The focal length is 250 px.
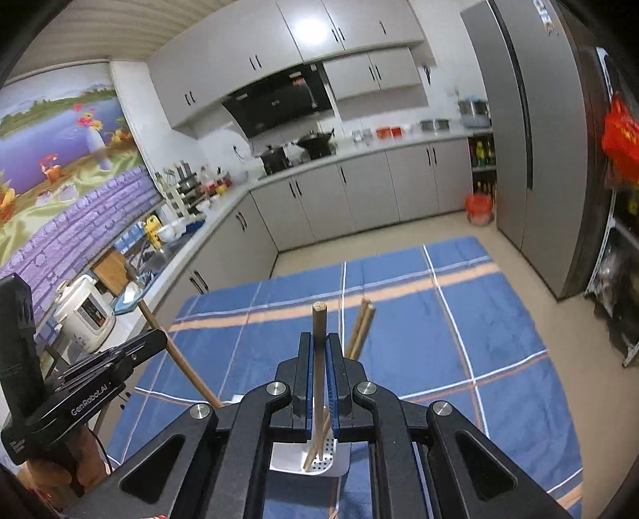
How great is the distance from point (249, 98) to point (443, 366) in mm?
2363

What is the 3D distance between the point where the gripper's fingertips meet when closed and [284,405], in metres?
0.06

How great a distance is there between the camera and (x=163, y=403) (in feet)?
1.25

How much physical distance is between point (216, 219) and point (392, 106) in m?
1.93

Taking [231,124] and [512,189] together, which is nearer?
[512,189]

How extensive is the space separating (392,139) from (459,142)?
599 mm

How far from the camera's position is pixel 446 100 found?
1731mm

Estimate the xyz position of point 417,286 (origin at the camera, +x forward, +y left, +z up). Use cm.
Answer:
(42.8, -18.9, -2.0)

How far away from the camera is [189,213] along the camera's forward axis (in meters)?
1.79

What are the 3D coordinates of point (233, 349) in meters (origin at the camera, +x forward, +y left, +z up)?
(0.457, 0.164, -0.147)

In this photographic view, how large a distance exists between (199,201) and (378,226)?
1617mm

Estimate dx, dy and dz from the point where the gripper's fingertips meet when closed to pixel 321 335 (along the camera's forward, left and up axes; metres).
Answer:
(-0.010, -0.002, 0.007)

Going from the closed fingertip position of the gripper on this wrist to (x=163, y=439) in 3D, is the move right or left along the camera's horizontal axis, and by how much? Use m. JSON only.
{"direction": "left", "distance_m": 0.044}

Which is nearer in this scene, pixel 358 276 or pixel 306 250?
pixel 358 276

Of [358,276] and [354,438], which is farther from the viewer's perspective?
[358,276]

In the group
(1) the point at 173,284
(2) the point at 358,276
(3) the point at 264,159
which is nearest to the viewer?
(2) the point at 358,276

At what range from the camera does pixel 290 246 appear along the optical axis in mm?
2358

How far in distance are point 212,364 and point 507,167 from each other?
189.5 cm

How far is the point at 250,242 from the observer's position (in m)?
1.86

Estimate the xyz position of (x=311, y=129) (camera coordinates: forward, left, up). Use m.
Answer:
(2.104, 0.043, 1.447)

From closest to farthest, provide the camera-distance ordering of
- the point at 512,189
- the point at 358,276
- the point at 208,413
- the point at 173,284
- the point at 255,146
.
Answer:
the point at 208,413 → the point at 358,276 → the point at 173,284 → the point at 512,189 → the point at 255,146

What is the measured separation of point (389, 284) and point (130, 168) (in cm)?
190.0

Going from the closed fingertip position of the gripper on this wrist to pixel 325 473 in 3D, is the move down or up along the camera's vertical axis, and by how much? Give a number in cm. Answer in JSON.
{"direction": "down", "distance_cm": 14.9}

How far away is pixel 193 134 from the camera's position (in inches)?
82.66

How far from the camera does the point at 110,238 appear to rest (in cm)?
112.2

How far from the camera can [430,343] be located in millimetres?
331

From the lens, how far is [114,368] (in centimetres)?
10.5
